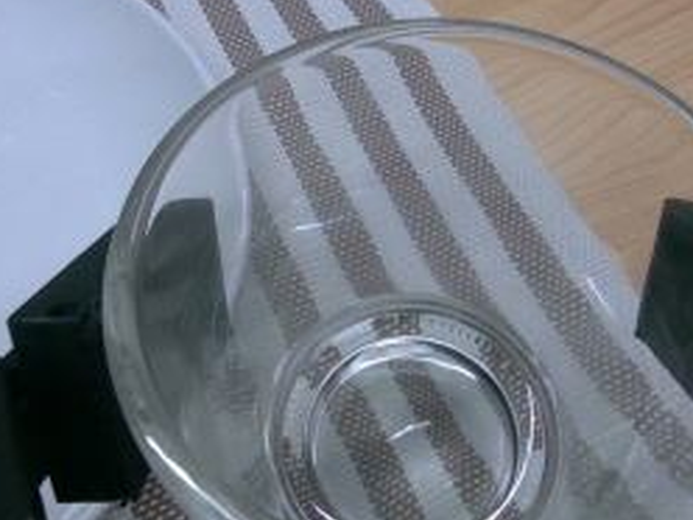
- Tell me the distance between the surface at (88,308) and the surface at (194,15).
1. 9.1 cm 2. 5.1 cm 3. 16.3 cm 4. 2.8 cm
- 3
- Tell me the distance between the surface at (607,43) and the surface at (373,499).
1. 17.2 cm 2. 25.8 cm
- 1
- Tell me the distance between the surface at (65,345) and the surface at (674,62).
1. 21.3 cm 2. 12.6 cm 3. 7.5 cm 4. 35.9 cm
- 1
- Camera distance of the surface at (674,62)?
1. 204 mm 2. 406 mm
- 1
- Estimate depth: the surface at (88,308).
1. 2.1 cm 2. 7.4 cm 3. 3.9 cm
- 2
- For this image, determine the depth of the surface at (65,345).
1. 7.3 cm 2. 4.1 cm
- 1
